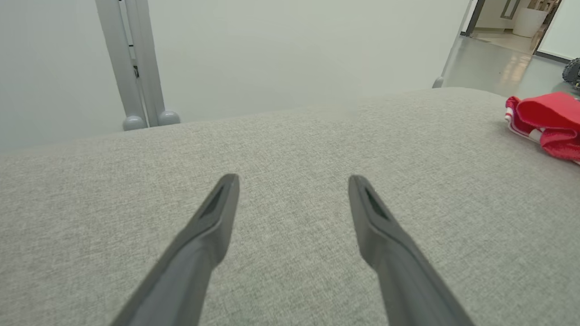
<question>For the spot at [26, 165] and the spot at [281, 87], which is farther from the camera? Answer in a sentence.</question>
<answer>Between the spot at [26, 165] and the spot at [281, 87], the object deeper in the scene is the spot at [281, 87].</answer>
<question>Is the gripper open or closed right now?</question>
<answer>It's open.</answer>
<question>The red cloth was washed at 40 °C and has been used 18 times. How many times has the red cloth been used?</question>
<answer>18 times</answer>
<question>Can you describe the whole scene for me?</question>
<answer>Two grey gripper fingers reach over a wide, speckled grey surface that is mostly bare. A crumpled red cloth with some white lies at the right side. Behind the surface stand pale panels with grey posts, and a shiny floor shows at the upper right.</answer>
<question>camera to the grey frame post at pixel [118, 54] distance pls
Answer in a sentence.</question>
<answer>The depth of the grey frame post at pixel [118, 54] is 49.0 cm.</answer>
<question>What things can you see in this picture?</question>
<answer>A grey textured surface, two grey gripper fingers, a crumpled red cloth with some white, pale panels with grey posts, and a bit of floor in the background.</answer>
